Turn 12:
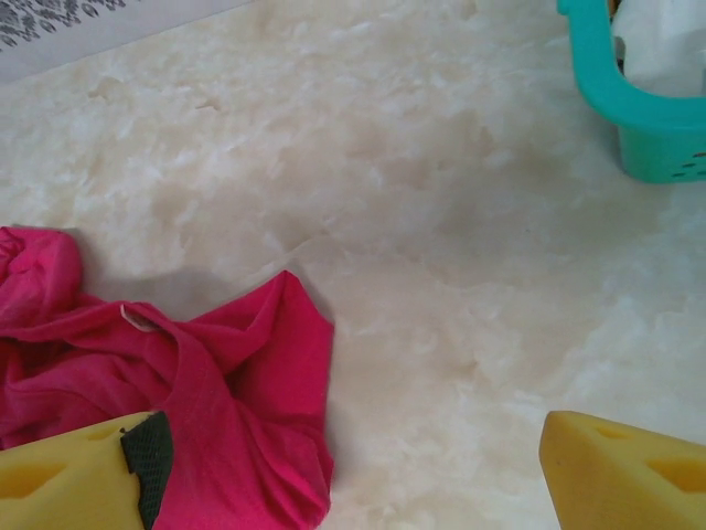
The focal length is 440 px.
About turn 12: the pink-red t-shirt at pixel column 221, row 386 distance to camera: 24.1 cm.
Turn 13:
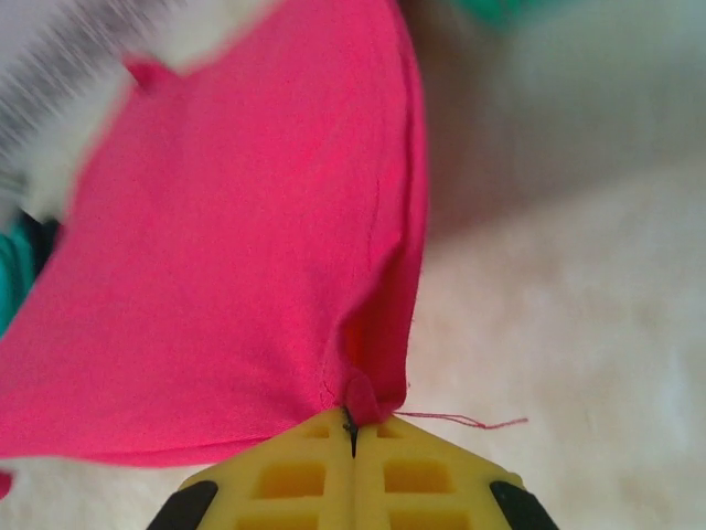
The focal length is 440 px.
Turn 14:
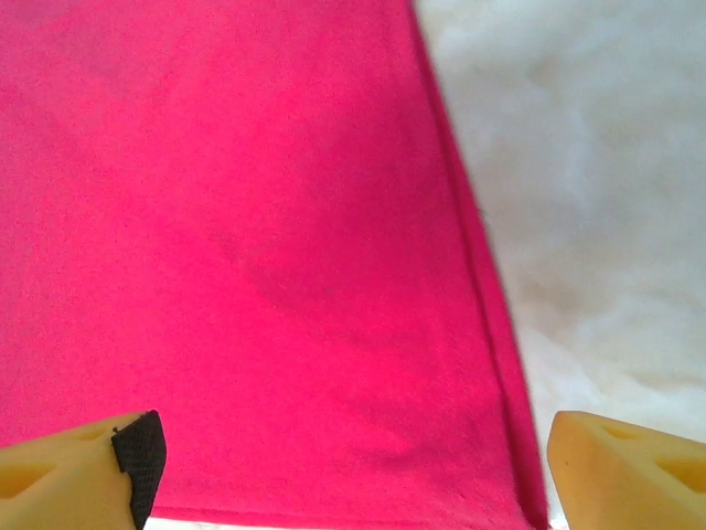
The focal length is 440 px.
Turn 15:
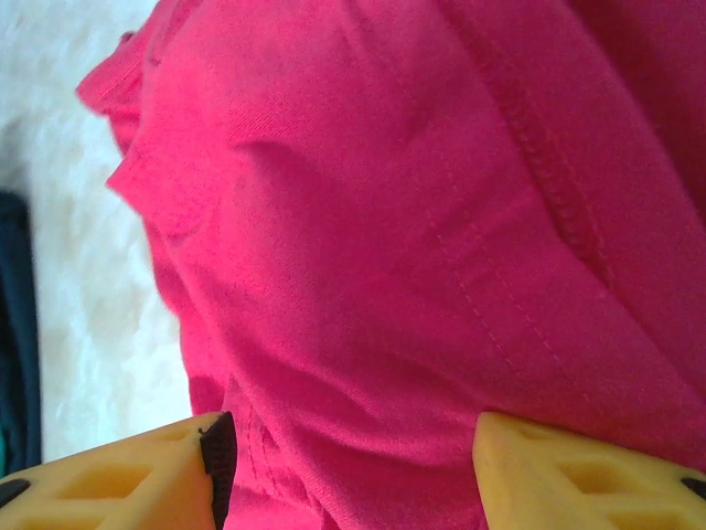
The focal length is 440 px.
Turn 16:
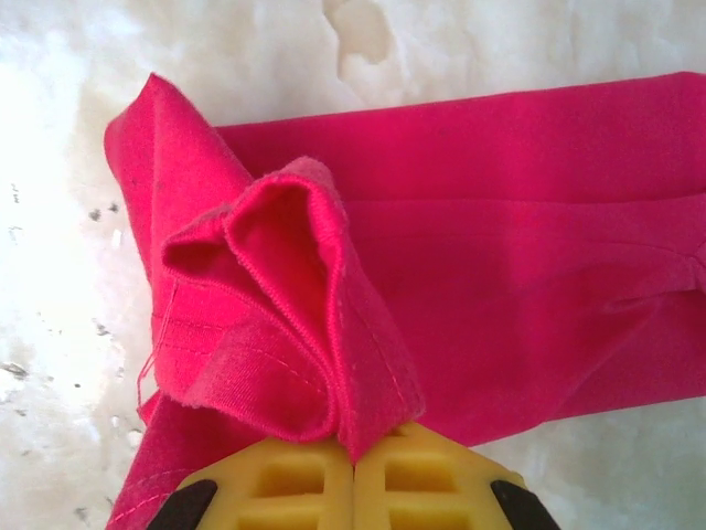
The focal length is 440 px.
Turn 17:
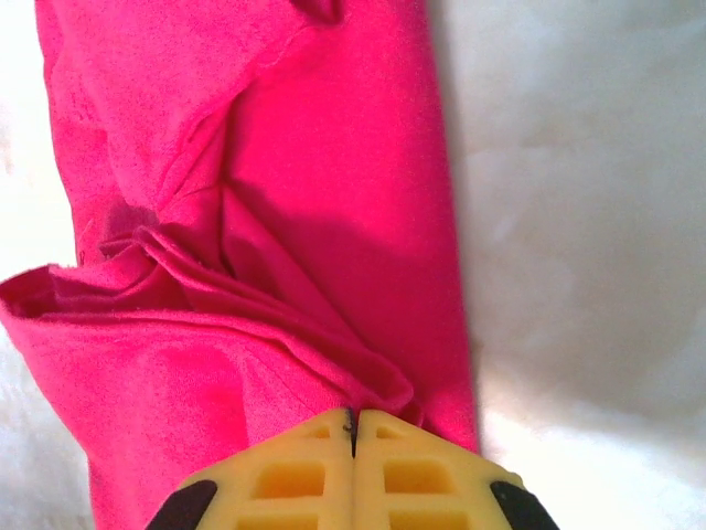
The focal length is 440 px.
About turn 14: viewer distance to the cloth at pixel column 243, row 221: 21.8 cm.
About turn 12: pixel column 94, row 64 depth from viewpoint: 46.8 cm.
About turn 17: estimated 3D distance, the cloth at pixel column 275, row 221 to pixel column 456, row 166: 5.2 cm.
